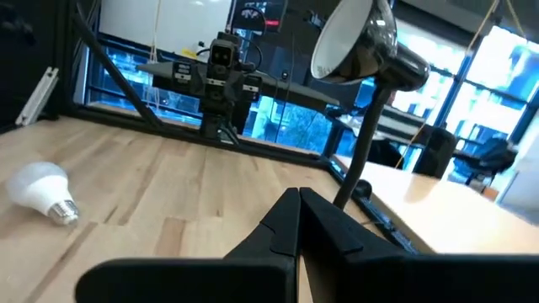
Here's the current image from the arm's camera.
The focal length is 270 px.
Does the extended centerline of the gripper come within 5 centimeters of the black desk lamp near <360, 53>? no
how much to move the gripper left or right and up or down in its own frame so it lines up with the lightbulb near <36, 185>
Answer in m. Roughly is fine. It's 0.30 meters to the left and 0.09 meters down.
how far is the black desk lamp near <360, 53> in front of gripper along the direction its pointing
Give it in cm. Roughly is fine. Approx. 25 centimeters.
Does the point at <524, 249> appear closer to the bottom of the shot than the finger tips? Yes.
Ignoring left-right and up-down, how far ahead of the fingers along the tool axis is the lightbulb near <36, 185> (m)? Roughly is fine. Roughly 0.19 meters.
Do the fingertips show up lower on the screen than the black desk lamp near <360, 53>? Yes.
